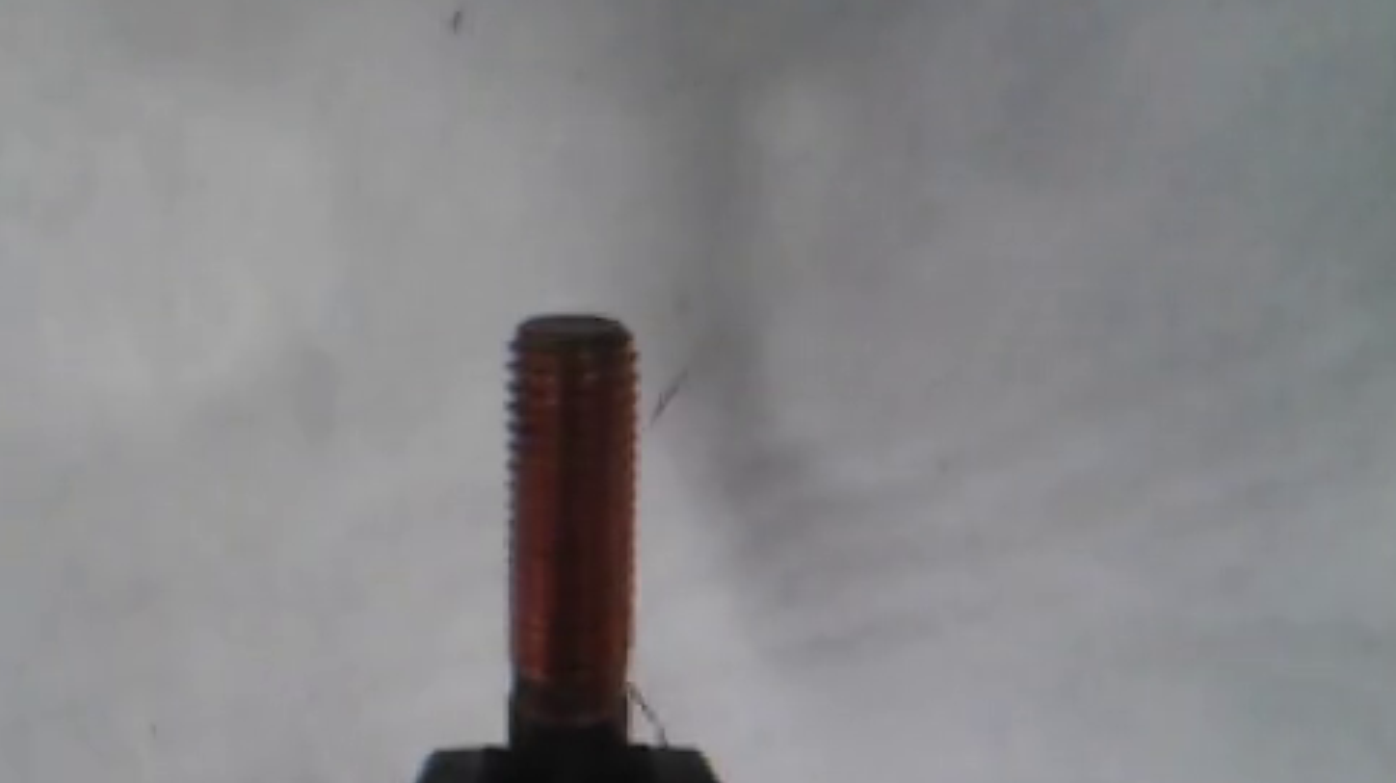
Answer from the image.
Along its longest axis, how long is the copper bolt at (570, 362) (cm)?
close to 3.0 cm
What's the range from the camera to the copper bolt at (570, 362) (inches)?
Around 3.9 in.
